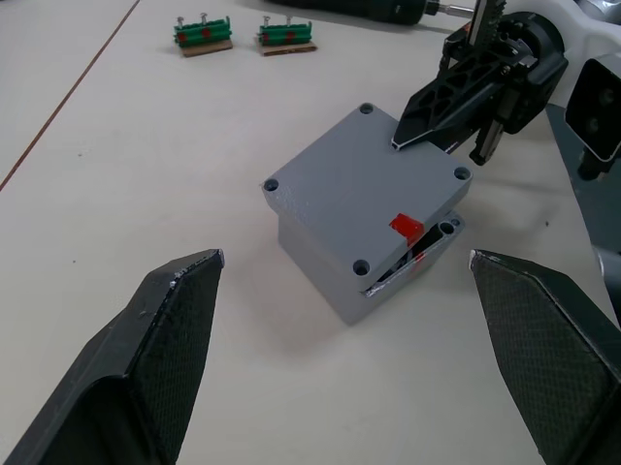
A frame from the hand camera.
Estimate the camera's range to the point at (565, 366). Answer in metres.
approx. 0.064 meters
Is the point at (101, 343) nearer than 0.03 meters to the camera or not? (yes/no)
no
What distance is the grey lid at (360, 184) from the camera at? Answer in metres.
approx. 0.180 meters
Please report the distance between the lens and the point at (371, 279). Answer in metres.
approx. 0.164 meters
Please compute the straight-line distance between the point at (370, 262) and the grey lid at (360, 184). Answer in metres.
approx. 0.040 meters
